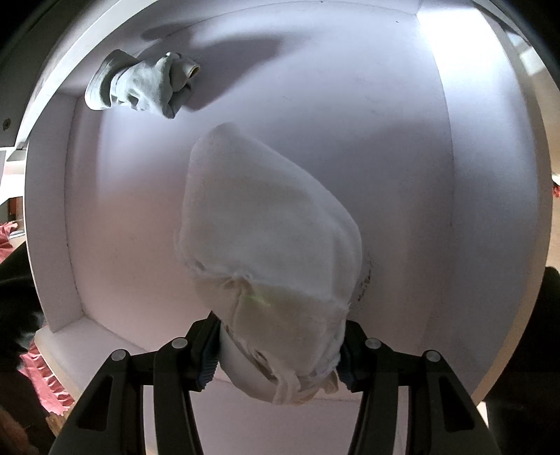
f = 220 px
How far off is the spot at 176,105 from whoever took this picture? No need to be exact. Tell me briefly.
=> It's 108 mm away.
Quick one: the spot at 164,106 or the spot at 376,348, which is farther out from the camera? Tell me briefly.
=> Looks like the spot at 164,106.
camera to the spot at 349,337 distance pls
No need to be exact. Tell me briefly.
=> Depth: 90 mm.
